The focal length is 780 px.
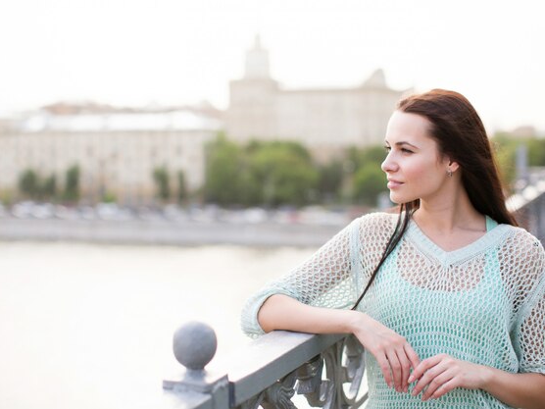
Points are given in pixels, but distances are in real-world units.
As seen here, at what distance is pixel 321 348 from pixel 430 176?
1.21ft

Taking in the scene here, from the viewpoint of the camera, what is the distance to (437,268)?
1.40 metres

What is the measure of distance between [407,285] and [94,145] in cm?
5738

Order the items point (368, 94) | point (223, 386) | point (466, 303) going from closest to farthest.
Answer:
point (223, 386)
point (466, 303)
point (368, 94)

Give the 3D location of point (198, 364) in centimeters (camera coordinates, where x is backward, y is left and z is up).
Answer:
(-95, 9, -19)

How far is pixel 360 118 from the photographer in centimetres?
6205

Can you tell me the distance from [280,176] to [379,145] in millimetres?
11104

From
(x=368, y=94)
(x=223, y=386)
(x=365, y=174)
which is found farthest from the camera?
(x=368, y=94)

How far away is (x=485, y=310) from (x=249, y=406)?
464 mm

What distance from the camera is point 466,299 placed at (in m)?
1.35

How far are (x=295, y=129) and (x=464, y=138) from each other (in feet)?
198

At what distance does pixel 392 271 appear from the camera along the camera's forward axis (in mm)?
1417

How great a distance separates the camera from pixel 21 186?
53741mm

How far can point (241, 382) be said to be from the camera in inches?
41.9

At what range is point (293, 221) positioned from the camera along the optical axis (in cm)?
3994

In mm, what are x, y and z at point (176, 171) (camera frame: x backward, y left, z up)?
(-54227, 6641, 2316)

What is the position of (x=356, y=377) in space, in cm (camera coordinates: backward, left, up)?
(-164, -18, -36)

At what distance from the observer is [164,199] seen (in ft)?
174

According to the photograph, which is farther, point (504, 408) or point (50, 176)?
point (50, 176)

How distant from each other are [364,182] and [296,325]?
148ft

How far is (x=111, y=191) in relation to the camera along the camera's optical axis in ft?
183

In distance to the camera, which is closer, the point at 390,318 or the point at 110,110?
the point at 390,318

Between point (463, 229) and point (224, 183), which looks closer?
point (463, 229)
